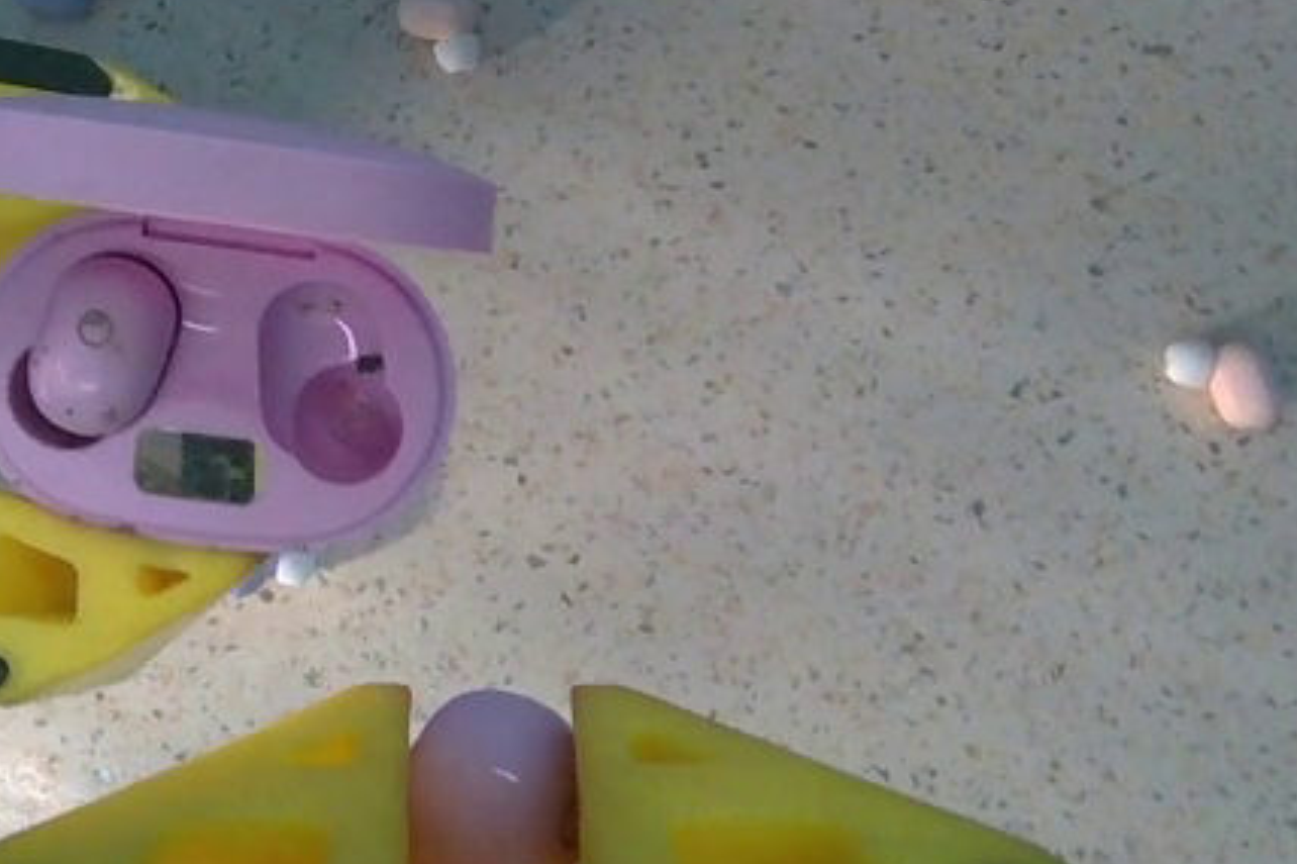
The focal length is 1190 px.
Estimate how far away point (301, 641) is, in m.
0.307
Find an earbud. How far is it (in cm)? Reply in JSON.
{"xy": [98, 356], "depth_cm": 13.5}
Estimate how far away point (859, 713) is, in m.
0.289
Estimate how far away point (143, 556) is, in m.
0.145
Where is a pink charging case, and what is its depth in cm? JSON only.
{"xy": [201, 371], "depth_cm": 14.2}
